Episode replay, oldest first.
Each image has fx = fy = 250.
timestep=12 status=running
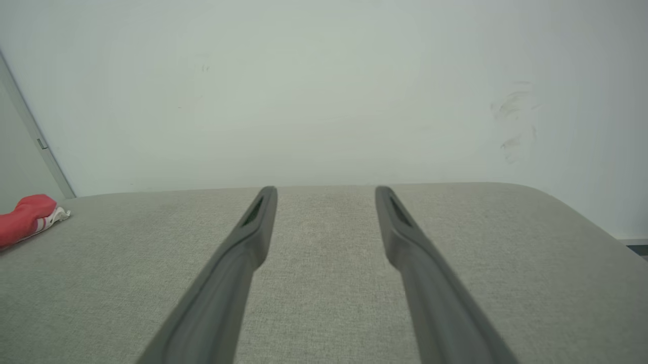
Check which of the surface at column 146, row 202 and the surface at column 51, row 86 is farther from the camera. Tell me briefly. My answer is the surface at column 51, row 86.
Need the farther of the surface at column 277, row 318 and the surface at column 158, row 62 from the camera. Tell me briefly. That would be the surface at column 158, row 62.
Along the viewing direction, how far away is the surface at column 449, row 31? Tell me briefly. Its depth is about 0.531 metres.
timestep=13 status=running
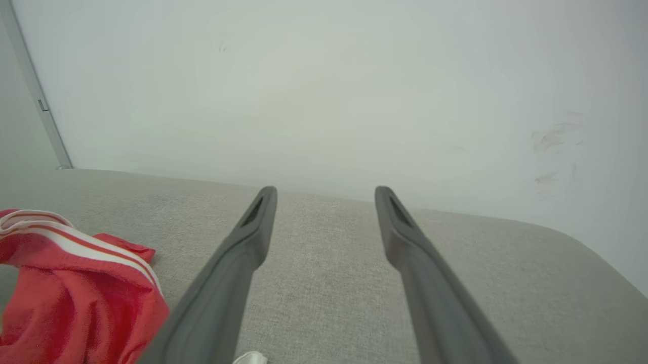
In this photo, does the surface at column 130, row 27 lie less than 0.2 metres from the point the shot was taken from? no
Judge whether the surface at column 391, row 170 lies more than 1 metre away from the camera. no
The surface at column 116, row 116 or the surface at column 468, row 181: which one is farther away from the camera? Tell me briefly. The surface at column 116, row 116, I'd say.
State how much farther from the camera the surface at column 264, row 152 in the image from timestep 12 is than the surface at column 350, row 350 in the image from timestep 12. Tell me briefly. 0.495 metres more distance.
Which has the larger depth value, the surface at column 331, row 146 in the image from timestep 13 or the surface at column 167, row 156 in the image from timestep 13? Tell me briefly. That's the surface at column 167, row 156 in the image from timestep 13.
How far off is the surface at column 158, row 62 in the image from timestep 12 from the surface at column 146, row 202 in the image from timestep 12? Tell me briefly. It's about 0.383 metres.
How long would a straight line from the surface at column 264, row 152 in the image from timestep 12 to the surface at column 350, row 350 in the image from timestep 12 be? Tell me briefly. approx 0.574 metres
